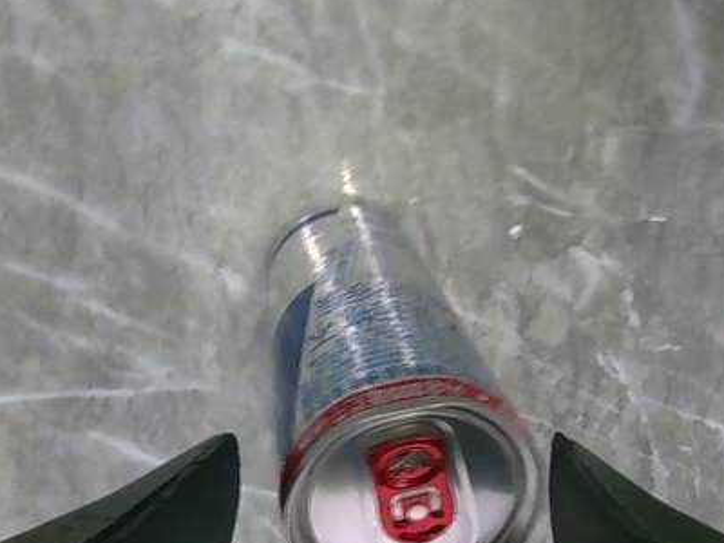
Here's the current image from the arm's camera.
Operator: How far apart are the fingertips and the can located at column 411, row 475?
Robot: 16 mm
